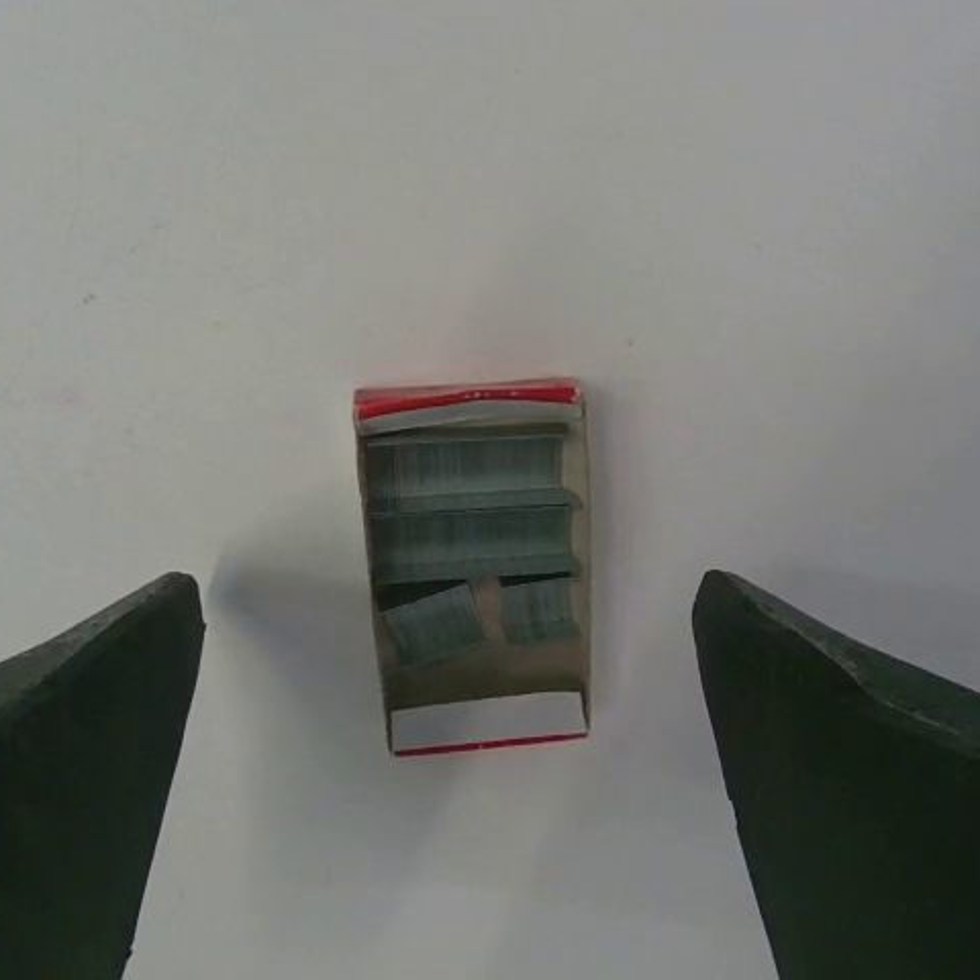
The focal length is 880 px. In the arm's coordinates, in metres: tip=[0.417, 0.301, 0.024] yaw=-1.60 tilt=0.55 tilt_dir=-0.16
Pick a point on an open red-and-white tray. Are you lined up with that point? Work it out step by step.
Open red-and-white tray: pixel (476, 593)
Going straight down, the gripper lands at: (444, 582)
Offset right in the picture ≈ 0.006 m
Offset up in the picture ≈ -0.003 m
Picture right, in the arm's axes = (cos(yaw), sin(yaw)) = (cos(-1.60), sin(-1.60)) = (-0.029, -1.000)
Picture up, in the arm's axes = (-sin(yaw), cos(yaw)) = (1.000, -0.029)
Move = offset right · picture right + offset up · picture up = 0.006 · (-0.029, -1.000) + (-0.003) · (1.000, -0.029) = (-0.003, -0.006) m
Goal = tip + move = (0.417, 0.301) + (-0.003, -0.006) = (0.414, 0.295) m
Distance to move = √((-0.003)² + (-0.006)²) = 0.007 m
Lined up (within 0.02 m)? 0.007 < 0.02, so yes
